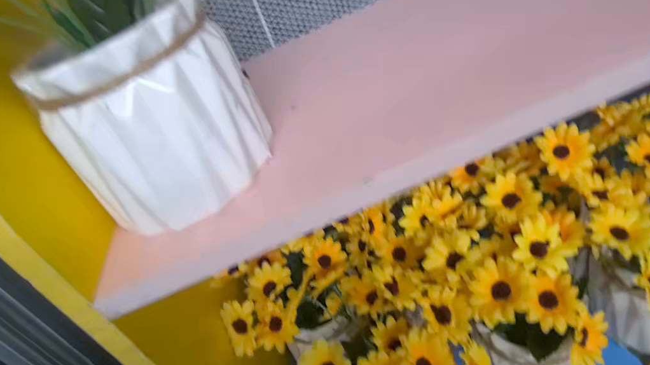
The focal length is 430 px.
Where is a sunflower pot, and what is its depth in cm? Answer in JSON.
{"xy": [645, 330], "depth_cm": 32.2}
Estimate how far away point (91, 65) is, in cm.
15.8
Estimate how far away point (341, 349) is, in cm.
24.8
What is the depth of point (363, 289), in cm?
31.2
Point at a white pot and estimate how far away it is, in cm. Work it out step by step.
Position in the image: (149, 110)
Endpoints: (71, 166), (239, 65)
Size in the image = √((239 - 71)² + (166 - 65)²) = 196 px
Physical size ≈ 8.2 cm
Distance = focal length × physical size / size in the image = 430 × 8.2 / 196 = 18.0 cm
